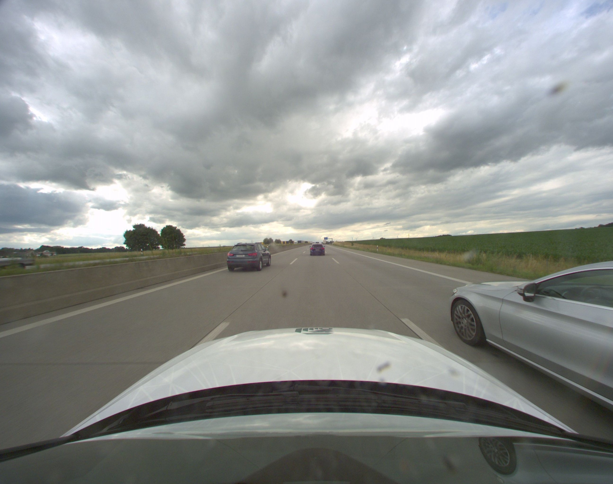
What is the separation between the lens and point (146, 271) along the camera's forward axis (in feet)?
28.0

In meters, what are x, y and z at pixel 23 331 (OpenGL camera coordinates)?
(-5.12, -1.60, -4.08)

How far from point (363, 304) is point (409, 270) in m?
7.72

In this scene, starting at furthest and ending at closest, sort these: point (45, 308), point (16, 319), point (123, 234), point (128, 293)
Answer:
point (123, 234)
point (128, 293)
point (45, 308)
point (16, 319)

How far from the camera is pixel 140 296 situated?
6.76 m

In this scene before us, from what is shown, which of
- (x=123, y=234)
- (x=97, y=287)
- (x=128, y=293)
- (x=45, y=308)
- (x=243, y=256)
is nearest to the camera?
(x=45, y=308)

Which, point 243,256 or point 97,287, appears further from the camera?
point 243,256

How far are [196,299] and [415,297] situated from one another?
596 centimetres

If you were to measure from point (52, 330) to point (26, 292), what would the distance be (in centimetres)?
179

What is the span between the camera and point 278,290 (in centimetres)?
732

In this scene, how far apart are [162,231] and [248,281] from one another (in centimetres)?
6304

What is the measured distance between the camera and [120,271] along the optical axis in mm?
7400

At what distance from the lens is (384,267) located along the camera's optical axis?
13488mm

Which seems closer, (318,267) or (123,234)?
(318,267)

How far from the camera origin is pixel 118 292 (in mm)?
7145

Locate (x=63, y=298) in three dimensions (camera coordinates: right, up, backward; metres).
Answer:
(-6.03, -1.38, -5.59)

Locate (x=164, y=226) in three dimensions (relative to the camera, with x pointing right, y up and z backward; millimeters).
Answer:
(-39060, 3771, -61405)

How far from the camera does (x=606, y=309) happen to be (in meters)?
1.94

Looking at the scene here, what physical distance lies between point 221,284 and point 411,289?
21.7 ft

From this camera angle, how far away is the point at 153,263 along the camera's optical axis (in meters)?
8.94

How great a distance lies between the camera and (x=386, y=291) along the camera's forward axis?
7.00 metres

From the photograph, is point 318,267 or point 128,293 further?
point 318,267

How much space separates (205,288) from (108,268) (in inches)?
111
